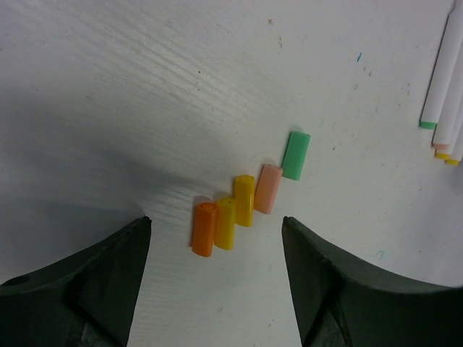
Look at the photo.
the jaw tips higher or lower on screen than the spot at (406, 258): Higher
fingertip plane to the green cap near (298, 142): 0.053 m
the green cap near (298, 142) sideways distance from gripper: Right: 0.048 m
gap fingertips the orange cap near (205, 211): 0.014 m
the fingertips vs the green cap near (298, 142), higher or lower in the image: Lower
